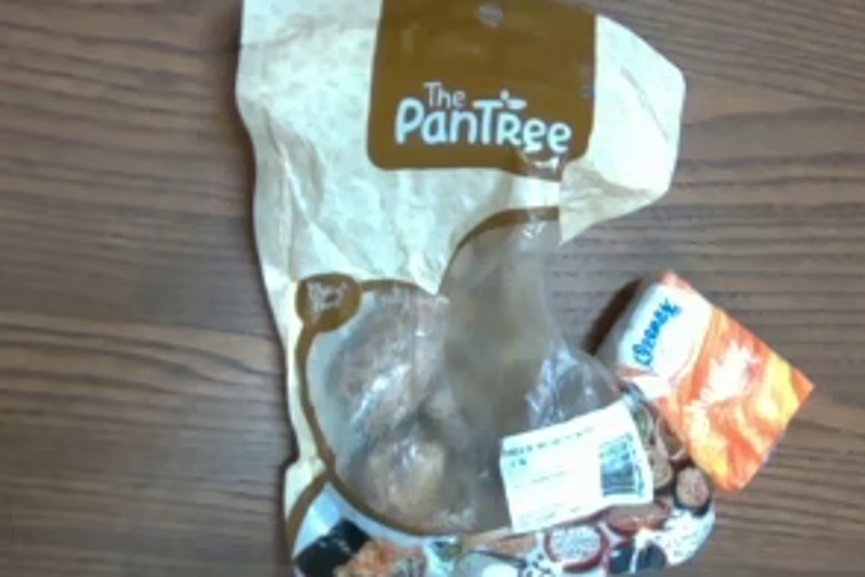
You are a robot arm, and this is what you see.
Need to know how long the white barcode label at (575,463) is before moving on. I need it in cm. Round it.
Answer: 5 centimeters.
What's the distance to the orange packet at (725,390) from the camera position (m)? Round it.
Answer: 0.35 meters.
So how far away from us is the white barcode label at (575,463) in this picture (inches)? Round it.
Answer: 12 inches.
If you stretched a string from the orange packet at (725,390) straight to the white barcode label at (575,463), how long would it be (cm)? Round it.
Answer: 8 centimeters.
